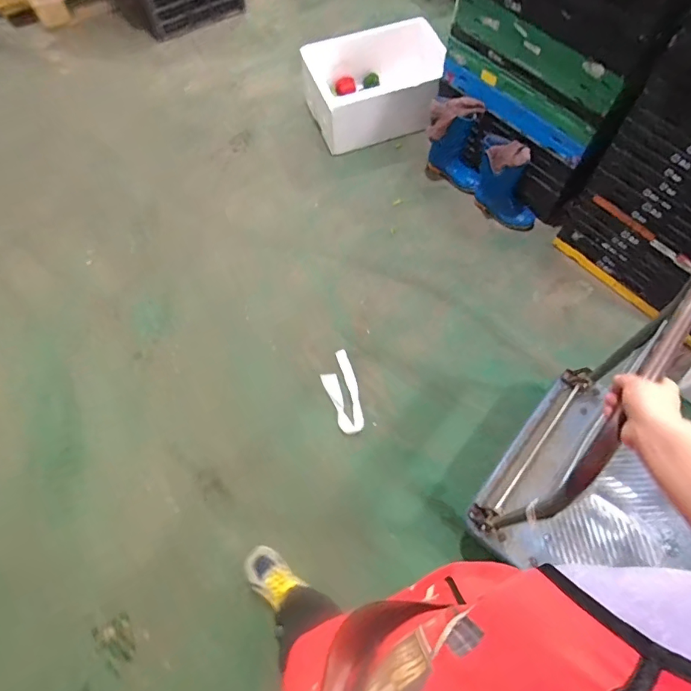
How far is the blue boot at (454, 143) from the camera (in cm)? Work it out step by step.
Endpoints: (468, 96), (461, 190)
Real size ≈ 33.4 cm
Apparent size = √((468 - 461)² + (190 - 96)²) = 94 px
Focal length ≈ 450 px
Depth = focal length × real size / apparent size = 450 × 33.4 / 94 = 159.9 cm
